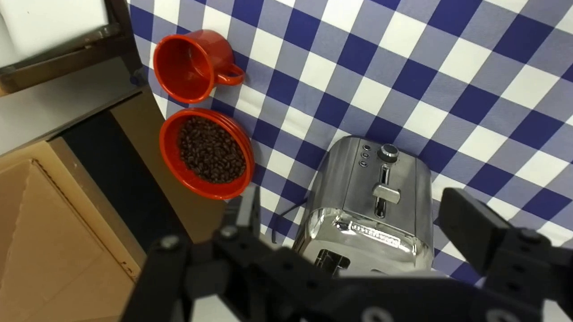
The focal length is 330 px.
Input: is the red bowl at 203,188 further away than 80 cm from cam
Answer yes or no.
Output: No.
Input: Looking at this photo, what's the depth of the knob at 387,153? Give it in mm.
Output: 432 mm.
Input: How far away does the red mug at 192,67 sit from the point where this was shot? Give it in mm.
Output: 502 mm.
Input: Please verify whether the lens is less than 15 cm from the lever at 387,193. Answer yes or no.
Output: No.
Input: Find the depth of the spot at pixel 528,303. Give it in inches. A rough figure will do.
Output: 3 in.
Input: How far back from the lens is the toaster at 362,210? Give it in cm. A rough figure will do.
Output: 37 cm.
